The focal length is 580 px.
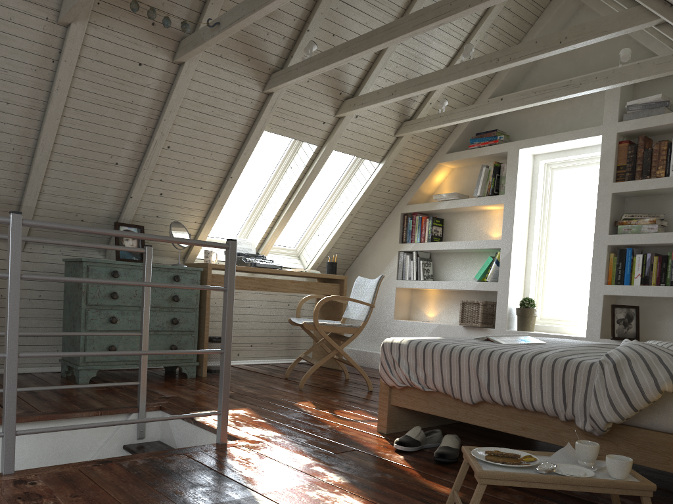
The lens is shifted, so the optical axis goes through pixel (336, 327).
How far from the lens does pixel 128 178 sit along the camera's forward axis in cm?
370

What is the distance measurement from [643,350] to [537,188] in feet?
8.75

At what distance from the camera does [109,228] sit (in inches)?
156

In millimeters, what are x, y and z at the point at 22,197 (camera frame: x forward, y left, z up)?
(3490, 1895, 781)

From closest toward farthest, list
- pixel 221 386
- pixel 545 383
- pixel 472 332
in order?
pixel 545 383, pixel 221 386, pixel 472 332

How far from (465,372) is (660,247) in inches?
85.8

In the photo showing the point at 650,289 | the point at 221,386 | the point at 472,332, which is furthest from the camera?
the point at 472,332

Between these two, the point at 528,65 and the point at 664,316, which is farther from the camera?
the point at 528,65

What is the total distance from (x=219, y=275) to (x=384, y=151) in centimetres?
161

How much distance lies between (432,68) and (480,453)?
3221 millimetres

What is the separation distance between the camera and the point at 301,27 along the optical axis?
339cm

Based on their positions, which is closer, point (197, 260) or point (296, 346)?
point (197, 260)

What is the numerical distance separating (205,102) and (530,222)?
2.48 meters

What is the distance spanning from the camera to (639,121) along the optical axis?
141 inches

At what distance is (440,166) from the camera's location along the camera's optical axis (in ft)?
15.8

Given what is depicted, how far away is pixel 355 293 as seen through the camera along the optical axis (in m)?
4.28

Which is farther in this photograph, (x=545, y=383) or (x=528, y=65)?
(x=528, y=65)

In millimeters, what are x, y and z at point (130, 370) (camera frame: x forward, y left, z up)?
(4217, 1503, -317)

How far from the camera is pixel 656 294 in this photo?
3498 mm

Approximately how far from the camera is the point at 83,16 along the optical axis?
281 cm

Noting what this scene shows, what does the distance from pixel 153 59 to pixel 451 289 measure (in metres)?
2.70

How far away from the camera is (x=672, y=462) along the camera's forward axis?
1.78 meters

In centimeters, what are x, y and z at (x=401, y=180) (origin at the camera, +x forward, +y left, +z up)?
(486, -54, 124)
